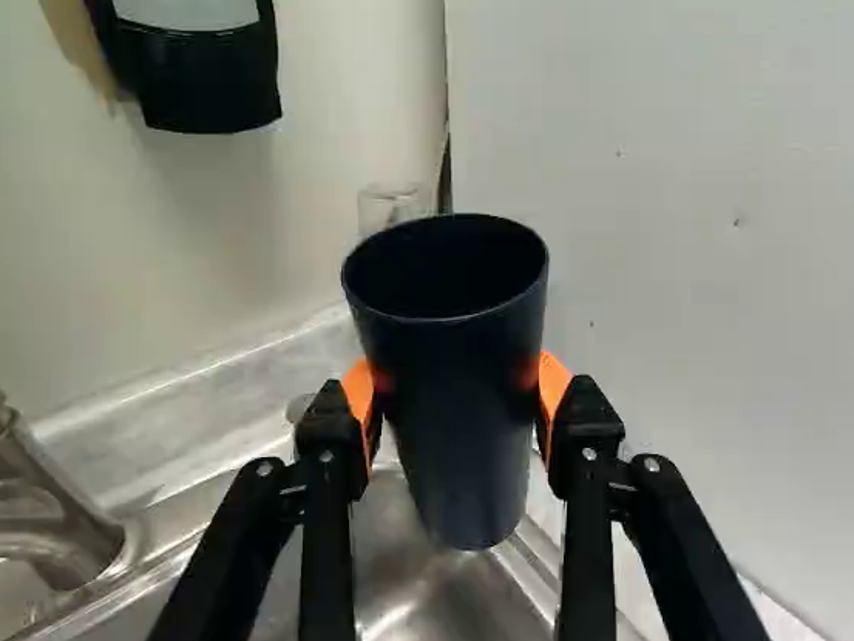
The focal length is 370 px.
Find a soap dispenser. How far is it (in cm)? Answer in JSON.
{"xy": [184, 19], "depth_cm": 21.8}
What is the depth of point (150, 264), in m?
0.334
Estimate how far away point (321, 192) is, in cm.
40.2
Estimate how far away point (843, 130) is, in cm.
16.5
